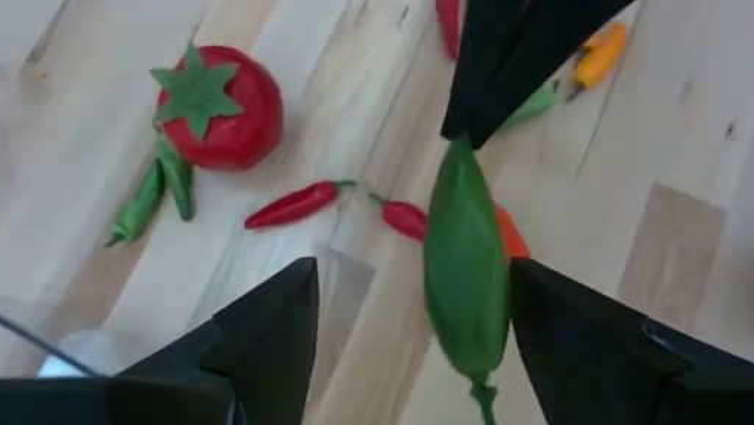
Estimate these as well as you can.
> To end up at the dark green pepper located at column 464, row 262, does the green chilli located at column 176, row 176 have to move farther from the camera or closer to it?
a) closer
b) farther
a) closer
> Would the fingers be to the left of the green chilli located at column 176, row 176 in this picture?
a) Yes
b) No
b) No
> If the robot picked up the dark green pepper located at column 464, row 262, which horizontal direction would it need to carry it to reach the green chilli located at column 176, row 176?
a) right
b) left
b) left
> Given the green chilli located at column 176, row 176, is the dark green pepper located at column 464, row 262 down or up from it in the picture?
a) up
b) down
b) down
